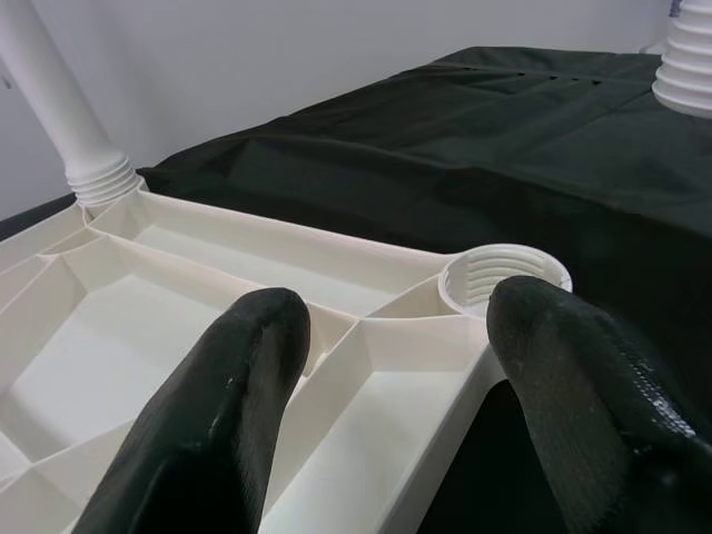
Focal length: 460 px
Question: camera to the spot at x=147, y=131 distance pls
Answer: The camera is 0.487 metres from the spot at x=147, y=131.

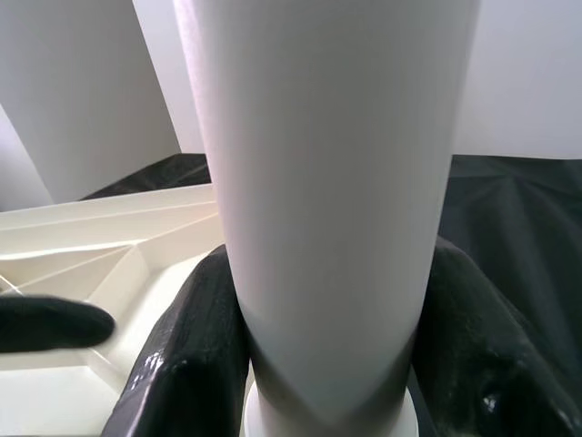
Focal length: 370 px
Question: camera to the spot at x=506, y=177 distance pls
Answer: The camera is 0.445 metres from the spot at x=506, y=177.

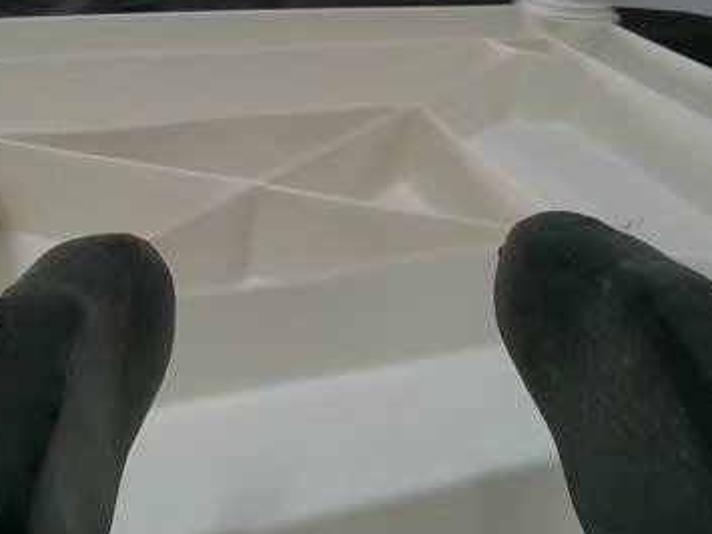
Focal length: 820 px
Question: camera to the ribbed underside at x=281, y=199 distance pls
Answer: The camera is 0.233 metres from the ribbed underside at x=281, y=199.

